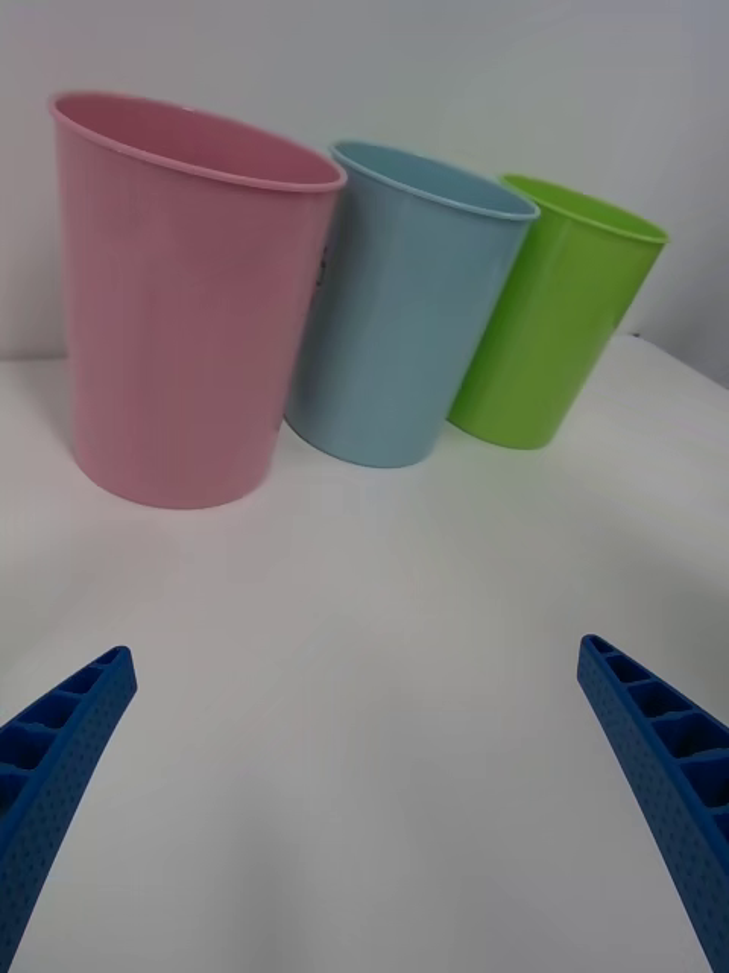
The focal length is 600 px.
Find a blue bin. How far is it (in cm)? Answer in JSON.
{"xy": [398, 306], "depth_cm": 42.8}
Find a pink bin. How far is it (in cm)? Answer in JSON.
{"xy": [181, 297], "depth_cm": 32.0}
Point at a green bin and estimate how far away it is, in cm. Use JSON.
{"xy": [558, 312], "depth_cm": 52.0}
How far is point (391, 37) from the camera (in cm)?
50.7
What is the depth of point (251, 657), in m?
0.337
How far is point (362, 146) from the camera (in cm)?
47.4
